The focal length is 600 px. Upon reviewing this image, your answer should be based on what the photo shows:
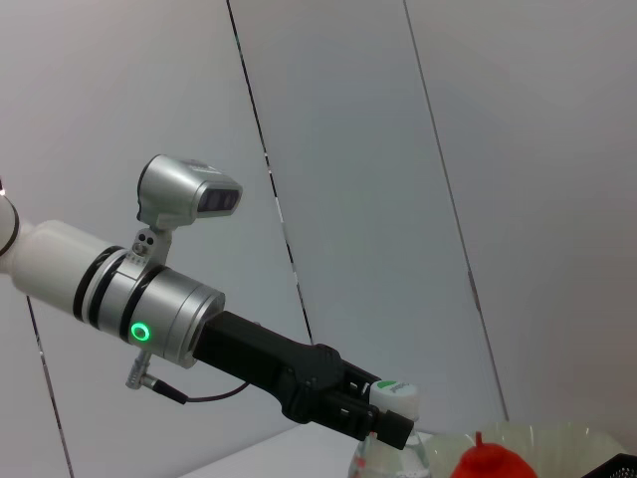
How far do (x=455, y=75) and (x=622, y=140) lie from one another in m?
0.202

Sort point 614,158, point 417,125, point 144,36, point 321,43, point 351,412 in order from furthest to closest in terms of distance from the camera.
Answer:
point 144,36 → point 321,43 → point 417,125 → point 614,158 → point 351,412

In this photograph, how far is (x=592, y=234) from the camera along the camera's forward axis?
55.8cm

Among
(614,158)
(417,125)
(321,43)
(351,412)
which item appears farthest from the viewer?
(321,43)

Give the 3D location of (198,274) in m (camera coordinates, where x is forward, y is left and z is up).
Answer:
(0.963, 0.202, -0.054)

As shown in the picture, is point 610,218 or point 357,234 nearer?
point 610,218

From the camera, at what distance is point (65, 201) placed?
2.892ft

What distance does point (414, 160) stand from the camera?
736mm

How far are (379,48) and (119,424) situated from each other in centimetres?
64.2

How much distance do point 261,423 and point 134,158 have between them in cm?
46.8

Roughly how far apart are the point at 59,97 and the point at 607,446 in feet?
2.714

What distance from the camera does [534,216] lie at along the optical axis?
1.990ft

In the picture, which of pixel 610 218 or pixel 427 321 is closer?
pixel 610 218

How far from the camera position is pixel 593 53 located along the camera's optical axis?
0.521 metres

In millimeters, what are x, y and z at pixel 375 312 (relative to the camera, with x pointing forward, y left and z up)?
(869, -73, -103)

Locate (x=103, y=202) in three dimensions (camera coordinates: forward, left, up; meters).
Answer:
(0.905, 0.331, 0.057)

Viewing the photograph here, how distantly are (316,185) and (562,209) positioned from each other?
1.402 feet

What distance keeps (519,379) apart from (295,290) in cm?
45.7

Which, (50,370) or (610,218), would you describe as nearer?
(610,218)

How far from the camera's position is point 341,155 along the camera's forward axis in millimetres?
858

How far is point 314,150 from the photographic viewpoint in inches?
35.95

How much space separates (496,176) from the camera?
63.6cm

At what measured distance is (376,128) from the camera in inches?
30.85
